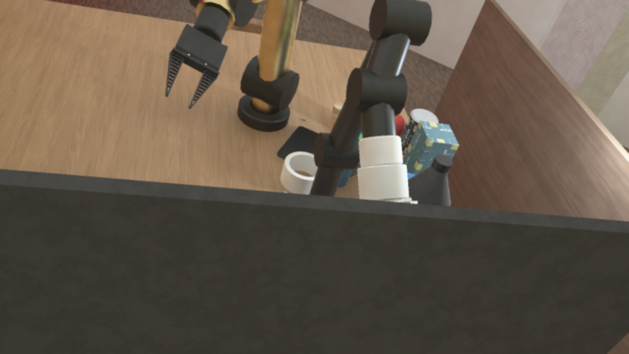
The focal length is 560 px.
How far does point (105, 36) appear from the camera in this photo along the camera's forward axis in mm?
1541

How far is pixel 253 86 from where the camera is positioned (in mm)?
1334

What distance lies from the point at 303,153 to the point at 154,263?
0.730 m

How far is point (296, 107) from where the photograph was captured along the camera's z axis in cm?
150.6

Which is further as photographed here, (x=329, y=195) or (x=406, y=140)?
(x=406, y=140)

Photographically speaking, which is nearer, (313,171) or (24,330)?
(24,330)

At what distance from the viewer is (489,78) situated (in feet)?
5.749

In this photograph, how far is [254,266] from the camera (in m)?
0.604

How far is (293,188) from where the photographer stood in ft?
4.050

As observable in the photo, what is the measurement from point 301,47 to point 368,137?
1.013 m

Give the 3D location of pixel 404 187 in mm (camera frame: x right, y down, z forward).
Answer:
(132, 15, 823)

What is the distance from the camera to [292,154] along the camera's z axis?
126.7 cm

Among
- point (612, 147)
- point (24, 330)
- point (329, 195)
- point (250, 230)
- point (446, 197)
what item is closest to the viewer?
point (250, 230)

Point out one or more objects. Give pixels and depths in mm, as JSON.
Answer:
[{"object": "phone", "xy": [298, 142], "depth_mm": 1375}]

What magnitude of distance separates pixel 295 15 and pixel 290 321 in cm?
74.2

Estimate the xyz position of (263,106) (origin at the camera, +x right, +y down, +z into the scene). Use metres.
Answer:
(-0.124, -0.172, 1.369)

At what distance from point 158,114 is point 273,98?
0.910 feet

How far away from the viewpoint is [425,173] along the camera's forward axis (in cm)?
93.4
